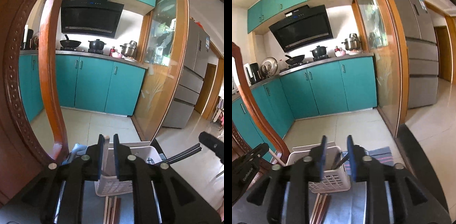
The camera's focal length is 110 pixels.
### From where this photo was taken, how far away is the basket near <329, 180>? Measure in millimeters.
Approximately 223mm.

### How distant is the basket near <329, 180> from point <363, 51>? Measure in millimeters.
Approximately 1673mm.

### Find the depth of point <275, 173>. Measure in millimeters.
Approximately 53mm.

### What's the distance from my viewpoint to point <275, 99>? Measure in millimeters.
Approximately 1096mm.

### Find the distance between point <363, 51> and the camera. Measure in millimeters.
Approximately 1436mm.

